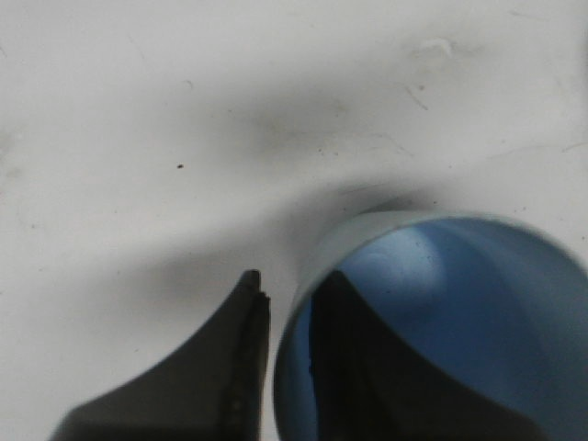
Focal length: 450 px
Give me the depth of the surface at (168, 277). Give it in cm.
I'd estimate 17.3 cm.
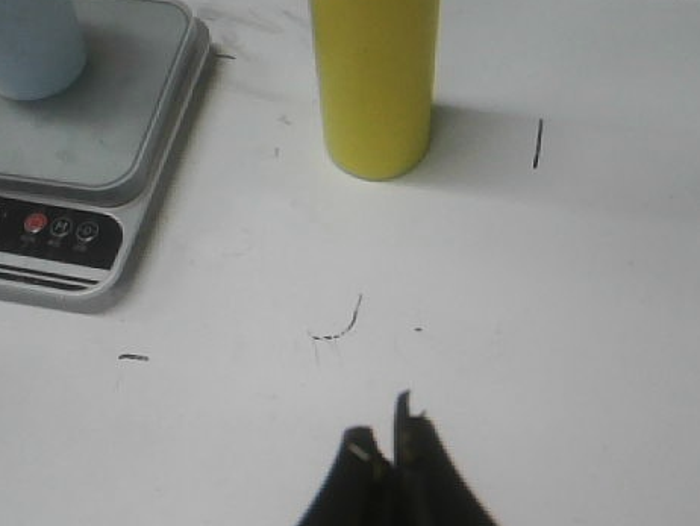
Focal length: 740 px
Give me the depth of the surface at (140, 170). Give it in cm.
I'd estimate 41.1 cm.
